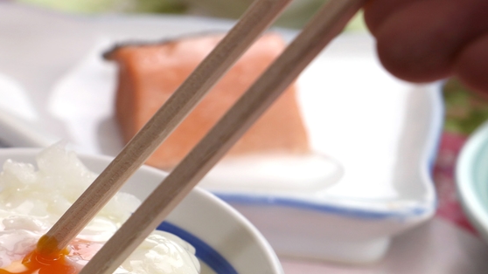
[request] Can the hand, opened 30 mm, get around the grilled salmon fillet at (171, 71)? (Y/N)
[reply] N.
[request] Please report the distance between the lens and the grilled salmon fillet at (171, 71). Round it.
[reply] Approx. 0.42 m.
